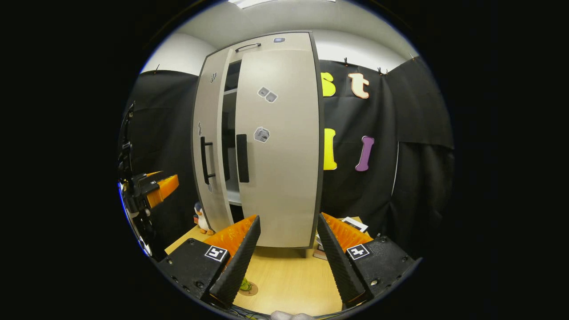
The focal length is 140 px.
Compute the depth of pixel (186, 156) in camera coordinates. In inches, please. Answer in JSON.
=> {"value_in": 29.6}
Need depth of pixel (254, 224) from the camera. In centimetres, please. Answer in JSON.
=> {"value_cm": 13.0}
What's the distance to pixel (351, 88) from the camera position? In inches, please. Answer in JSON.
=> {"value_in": 29.7}
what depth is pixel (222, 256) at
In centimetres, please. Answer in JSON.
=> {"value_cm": 6.2}
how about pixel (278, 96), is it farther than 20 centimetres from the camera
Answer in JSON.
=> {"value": true}
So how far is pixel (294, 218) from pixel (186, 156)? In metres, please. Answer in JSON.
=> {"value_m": 0.855}
